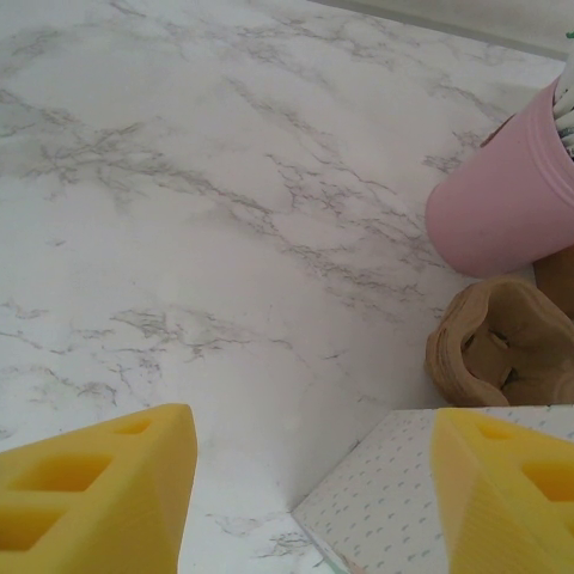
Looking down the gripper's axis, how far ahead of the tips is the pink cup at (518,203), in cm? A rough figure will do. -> Still 25 cm.
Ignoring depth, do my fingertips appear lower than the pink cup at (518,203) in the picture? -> Yes.
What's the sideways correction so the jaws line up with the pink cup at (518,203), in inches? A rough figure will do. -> It comes to 6 in right.
